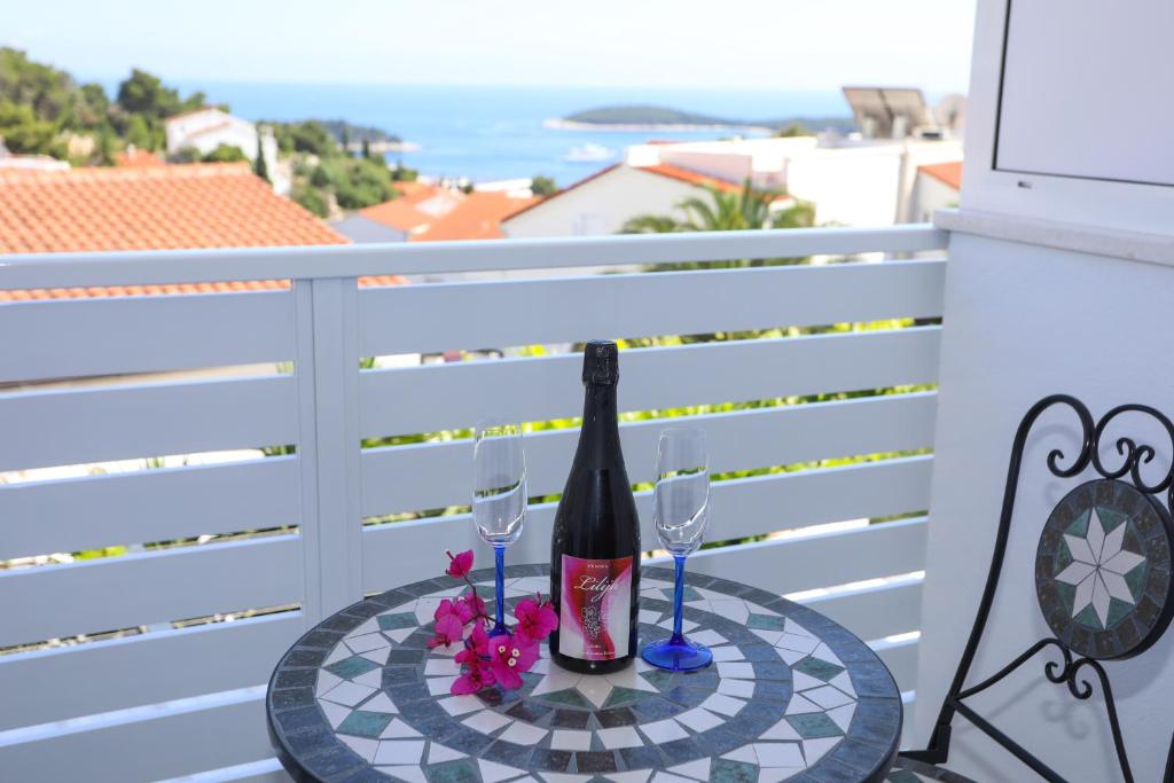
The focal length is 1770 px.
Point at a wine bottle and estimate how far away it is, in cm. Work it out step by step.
Location: (596, 535)
Edges: (592, 672), (601, 341)
Size in the image = √((601 - 592)² + (672 - 341)²) = 331 px
Physical size ≈ 30.3 cm
Distance from the camera = focal length · physical size / size in the image = 1770 · 30.3 / 331 = 162.0 cm
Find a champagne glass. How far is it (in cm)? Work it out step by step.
Location: (681, 533)
Edges: (676, 670), (683, 428)
Size in the image = √((683 - 676)² + (670 - 428)²) = 242 px
Physical size ≈ 22.3 cm
Distance from the camera = focal length · physical size / size in the image = 1770 · 22.3 / 242 = 163.1 cm
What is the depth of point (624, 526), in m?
1.623
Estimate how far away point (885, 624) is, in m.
1.881
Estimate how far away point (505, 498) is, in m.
1.638
